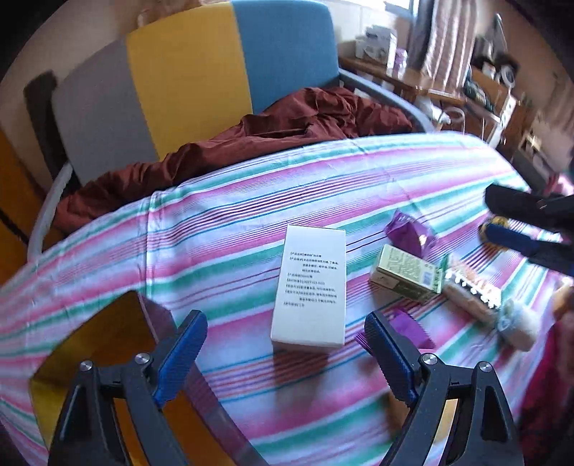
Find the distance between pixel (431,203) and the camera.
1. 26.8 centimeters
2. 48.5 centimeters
1.
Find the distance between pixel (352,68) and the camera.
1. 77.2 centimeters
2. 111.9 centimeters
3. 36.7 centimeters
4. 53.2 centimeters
1.
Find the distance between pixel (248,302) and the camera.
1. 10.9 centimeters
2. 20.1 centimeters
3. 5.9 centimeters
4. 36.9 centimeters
2.
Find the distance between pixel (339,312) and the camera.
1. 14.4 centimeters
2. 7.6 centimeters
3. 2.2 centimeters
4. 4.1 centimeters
1.
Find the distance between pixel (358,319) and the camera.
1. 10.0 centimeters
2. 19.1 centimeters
2.
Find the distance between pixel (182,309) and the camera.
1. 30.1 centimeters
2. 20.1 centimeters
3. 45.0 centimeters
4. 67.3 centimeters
2.
